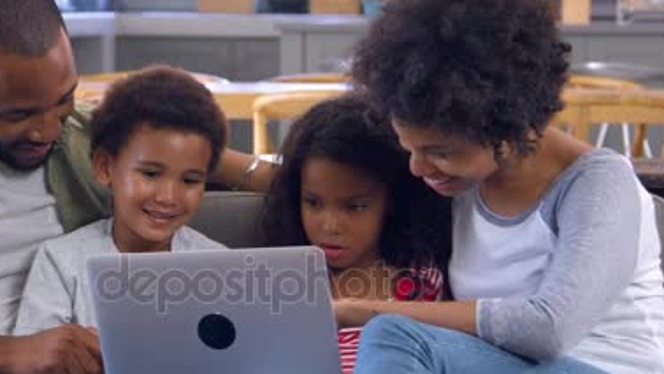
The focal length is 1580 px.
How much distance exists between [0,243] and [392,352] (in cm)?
65

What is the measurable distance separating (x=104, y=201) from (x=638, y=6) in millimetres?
4738

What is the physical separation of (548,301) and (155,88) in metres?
0.69

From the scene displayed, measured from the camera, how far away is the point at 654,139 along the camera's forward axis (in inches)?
245

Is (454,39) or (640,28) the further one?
(640,28)

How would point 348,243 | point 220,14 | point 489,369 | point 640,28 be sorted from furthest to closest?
1. point 220,14
2. point 640,28
3. point 348,243
4. point 489,369

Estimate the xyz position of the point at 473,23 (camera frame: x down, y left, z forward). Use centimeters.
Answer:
(-19, -17, 189)

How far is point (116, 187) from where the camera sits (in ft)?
7.12

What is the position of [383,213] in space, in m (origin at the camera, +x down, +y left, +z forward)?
(0.04, -0.07, 2.20)

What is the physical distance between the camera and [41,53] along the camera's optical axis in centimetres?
207

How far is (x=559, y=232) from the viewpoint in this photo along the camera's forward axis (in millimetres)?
1913

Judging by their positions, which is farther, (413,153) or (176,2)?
(176,2)

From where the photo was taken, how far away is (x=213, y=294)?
1.82 meters

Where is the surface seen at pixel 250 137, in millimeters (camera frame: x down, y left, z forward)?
(-216, 359, 6943)

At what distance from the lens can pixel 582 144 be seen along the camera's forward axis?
2.01 meters

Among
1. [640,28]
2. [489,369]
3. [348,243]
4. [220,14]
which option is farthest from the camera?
[220,14]

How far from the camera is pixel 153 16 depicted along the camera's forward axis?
7.40 meters

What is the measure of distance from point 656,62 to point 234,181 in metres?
4.24

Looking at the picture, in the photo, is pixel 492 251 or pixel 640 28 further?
pixel 640 28

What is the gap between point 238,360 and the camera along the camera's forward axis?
1888 mm

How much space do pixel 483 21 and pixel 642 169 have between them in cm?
57

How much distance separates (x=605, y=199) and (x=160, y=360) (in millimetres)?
561

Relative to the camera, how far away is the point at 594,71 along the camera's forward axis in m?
5.53
